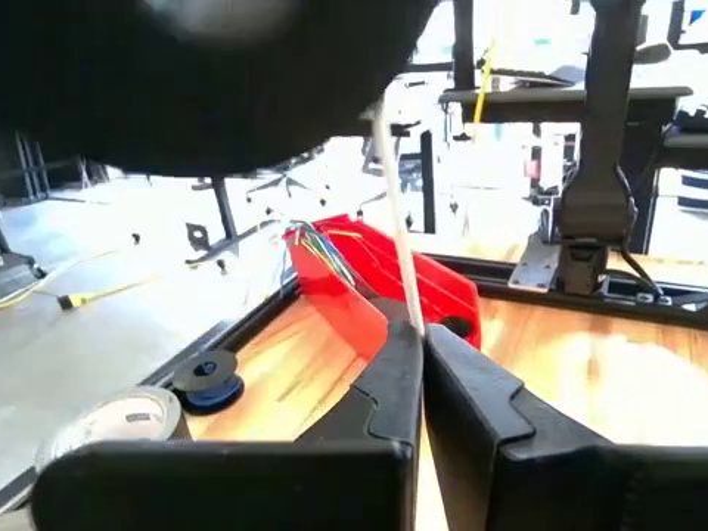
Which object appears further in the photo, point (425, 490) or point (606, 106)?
point (606, 106)

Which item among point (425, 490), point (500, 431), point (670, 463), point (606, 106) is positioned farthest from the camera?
point (606, 106)

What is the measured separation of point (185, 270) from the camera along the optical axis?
2419 millimetres

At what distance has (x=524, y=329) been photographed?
473 millimetres

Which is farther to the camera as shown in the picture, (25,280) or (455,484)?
(25,280)

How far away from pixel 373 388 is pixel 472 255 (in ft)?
1.895

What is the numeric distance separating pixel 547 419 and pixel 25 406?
2.074 meters

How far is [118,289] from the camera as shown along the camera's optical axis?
233.8 centimetres

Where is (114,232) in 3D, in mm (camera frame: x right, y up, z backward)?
(-1465, 203, -2948)

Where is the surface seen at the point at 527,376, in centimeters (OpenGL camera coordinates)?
(15.4, -9.9, -41.8)

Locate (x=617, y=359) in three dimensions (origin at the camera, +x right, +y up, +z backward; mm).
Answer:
(239, -85, -423)

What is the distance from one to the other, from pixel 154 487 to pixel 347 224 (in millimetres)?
548

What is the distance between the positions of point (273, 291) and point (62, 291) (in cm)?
226.2

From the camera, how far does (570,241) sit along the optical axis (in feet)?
1.679

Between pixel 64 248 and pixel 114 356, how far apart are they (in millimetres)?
1310

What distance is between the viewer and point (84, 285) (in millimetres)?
2413

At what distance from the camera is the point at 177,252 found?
8.492 ft

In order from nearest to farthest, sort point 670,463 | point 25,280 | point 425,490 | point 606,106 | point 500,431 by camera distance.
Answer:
point 670,463 → point 500,431 → point 425,490 → point 606,106 → point 25,280

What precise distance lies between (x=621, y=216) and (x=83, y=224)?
334.9 cm

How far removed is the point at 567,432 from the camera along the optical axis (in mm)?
58

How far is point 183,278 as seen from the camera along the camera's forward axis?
2358 mm

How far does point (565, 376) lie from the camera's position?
1.354 ft

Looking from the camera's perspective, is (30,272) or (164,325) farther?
(30,272)
